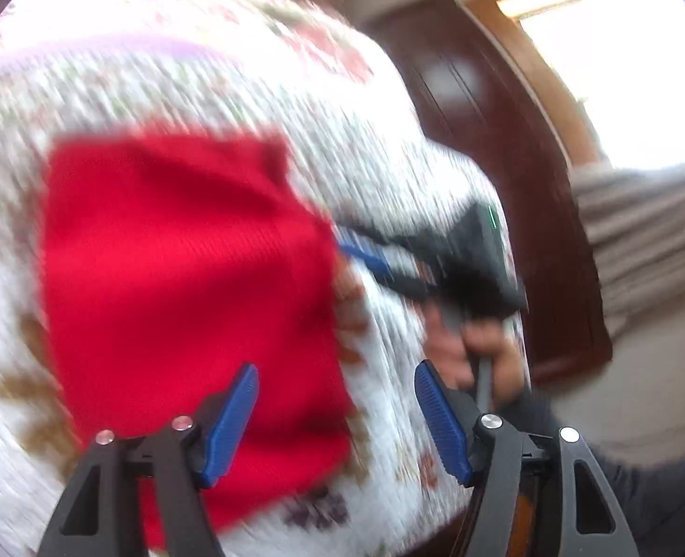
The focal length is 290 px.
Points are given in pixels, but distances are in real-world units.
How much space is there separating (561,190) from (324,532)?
114.2 centimetres

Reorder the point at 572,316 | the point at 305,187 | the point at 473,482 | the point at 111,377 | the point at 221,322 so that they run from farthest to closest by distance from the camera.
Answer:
the point at 572,316 → the point at 305,187 → the point at 221,322 → the point at 111,377 → the point at 473,482

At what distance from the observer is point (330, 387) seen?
0.809 feet

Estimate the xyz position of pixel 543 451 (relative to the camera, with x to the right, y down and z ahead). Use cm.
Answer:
(6.4, 5.4, 6.2)

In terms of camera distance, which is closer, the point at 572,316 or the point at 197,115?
the point at 197,115

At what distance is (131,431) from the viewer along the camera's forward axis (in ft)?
0.36

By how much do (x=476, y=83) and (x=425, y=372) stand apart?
1212 mm

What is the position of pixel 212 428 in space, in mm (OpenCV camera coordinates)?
(-40, 45, 73)

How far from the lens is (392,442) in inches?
11.73

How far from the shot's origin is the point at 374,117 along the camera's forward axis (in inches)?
12.70

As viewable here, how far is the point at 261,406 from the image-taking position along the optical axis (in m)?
0.19

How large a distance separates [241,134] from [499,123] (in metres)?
1.04

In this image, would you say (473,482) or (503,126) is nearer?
(473,482)

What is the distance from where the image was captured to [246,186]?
0.637 ft

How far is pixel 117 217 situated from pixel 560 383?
1274 mm

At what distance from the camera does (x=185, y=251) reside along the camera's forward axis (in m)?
0.15

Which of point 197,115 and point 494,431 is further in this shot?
point 197,115

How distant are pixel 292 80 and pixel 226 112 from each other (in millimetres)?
90

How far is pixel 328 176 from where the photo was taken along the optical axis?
0.923 feet

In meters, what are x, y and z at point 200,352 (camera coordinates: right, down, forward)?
(-0.088, 0.045, 0.158)

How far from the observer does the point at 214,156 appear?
178 mm

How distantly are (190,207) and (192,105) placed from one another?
0.09 meters

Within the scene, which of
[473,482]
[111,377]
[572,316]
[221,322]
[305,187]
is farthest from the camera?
[572,316]
